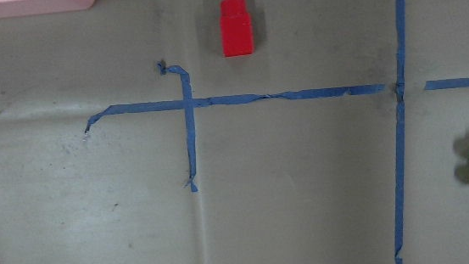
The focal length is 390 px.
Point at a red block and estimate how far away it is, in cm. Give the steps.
Location: (236, 22)
Opposite edges: (220, 27), (251, 24)
Apparent span = √((251 - 220)² + (27 - 24)²) = 31 px
Real span ≈ 3.1 cm
Distance from the camera = focal length · real span / apparent span = 390 · 3.1 / 31 = 39.0 cm
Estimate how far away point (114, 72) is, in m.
0.433
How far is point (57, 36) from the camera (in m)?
0.423
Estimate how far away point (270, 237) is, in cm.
47.6
